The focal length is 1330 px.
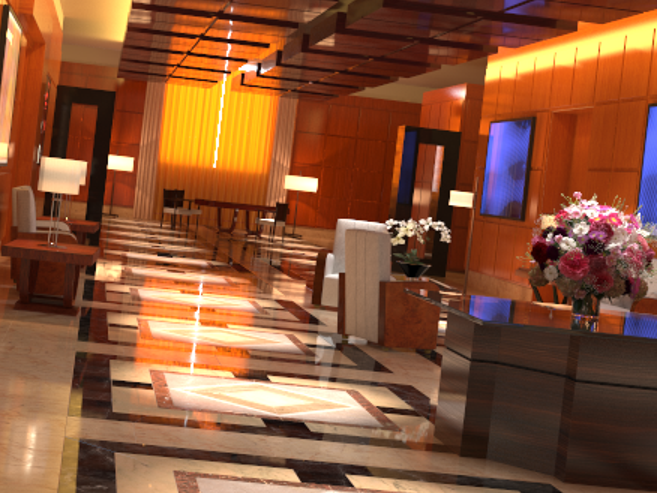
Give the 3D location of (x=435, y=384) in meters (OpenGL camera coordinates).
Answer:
(0.74, -0.96, -9.42)

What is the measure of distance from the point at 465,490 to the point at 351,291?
5.36 meters

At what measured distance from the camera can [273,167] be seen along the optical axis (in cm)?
3388

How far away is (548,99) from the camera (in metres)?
18.2

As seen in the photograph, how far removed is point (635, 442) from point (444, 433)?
3.36 ft

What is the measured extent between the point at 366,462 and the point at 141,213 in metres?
27.5

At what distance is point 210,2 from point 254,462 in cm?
1005

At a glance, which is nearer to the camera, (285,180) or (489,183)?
(489,183)

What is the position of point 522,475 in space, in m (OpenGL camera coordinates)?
(0.92, -1.10, -6.57)

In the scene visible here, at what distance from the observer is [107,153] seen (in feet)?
71.8

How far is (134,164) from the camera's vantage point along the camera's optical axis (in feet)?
110

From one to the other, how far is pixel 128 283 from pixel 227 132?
19599 millimetres

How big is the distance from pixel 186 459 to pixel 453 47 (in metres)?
12.2

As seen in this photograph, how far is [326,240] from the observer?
33250mm

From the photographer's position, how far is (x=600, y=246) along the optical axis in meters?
6.92

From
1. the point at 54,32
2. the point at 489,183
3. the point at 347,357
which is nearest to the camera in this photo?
the point at 347,357

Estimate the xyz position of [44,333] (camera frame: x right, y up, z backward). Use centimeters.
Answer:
(-205, -63, -949)

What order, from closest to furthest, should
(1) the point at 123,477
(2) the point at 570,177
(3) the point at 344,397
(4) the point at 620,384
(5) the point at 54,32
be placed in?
1. (1) the point at 123,477
2. (4) the point at 620,384
3. (3) the point at 344,397
4. (2) the point at 570,177
5. (5) the point at 54,32

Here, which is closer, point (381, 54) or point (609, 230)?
point (609, 230)

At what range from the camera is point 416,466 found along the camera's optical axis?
6446mm

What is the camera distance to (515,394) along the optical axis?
679 cm

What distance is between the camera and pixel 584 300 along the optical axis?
7138 mm

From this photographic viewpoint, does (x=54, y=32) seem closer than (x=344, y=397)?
No
